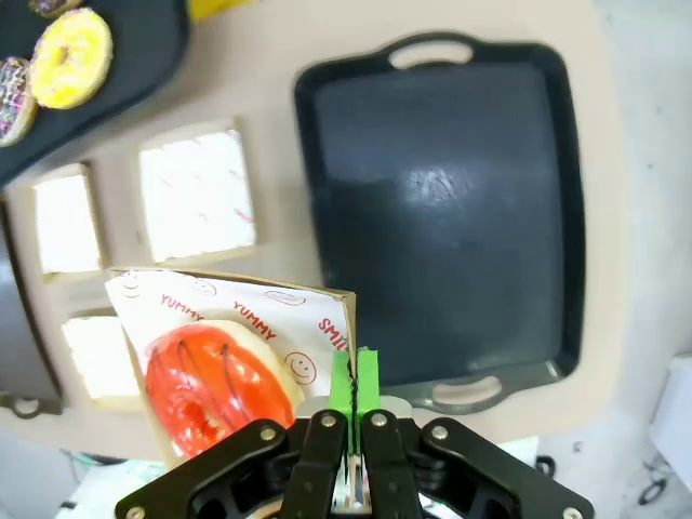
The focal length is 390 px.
2.5 in: is the red donut near (214, 389) farther than that from the camera? Return a boolean.
=> true
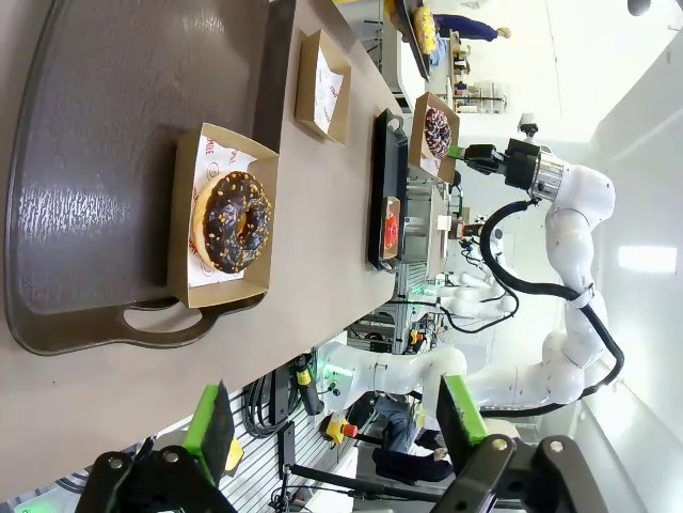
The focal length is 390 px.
6.5 in: is the surface at (152, 265) farther than that from the camera? Return a boolean.
=> true
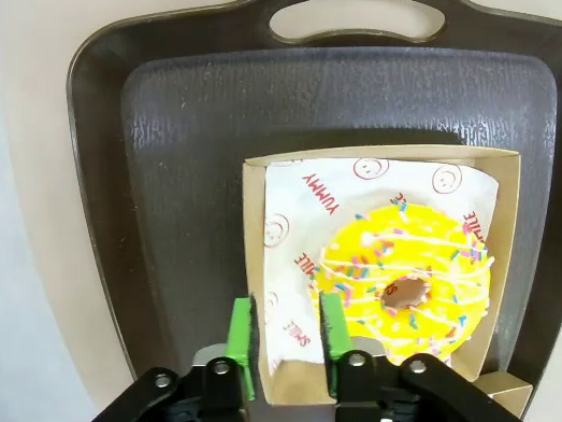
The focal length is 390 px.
5 in: is the yellow donut near (407, 282) farther than that from the camera? Return a boolean.
=> true
